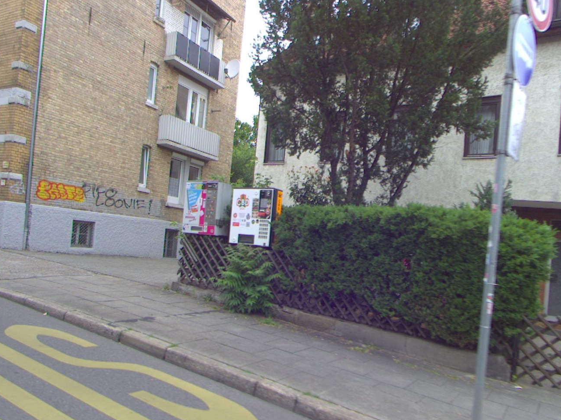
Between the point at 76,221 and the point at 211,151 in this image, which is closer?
the point at 76,221

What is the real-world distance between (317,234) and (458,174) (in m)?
6.04

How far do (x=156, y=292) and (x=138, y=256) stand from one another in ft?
29.7

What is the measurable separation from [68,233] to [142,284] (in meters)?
6.71

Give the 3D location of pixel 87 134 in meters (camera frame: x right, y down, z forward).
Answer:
(-6.50, -2.42, 15.40)

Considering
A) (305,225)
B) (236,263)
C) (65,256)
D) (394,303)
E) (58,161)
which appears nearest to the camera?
(394,303)

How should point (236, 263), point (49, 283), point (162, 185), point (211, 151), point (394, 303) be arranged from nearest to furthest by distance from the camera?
point (394, 303), point (236, 263), point (49, 283), point (162, 185), point (211, 151)

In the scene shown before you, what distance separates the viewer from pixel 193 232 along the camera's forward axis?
347 inches

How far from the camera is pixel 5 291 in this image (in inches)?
296

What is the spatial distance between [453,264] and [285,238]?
2789 mm

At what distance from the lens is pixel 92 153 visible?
1551 centimetres

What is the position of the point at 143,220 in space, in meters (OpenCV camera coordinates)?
(-5.33, 0.42, 17.33)

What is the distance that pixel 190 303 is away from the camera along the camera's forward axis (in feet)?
26.3

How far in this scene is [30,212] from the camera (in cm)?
1383

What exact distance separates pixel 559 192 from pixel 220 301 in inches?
323

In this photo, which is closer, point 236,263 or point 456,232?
point 456,232

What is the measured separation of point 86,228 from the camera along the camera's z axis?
15.6 meters

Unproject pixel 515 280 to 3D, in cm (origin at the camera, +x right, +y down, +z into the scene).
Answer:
(295, 86, 512)

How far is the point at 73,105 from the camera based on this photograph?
49.1 ft

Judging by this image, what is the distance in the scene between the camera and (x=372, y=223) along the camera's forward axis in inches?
247

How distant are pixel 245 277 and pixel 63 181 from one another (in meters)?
9.78

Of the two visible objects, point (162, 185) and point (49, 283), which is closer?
point (49, 283)

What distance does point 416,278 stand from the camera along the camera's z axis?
19.1 feet
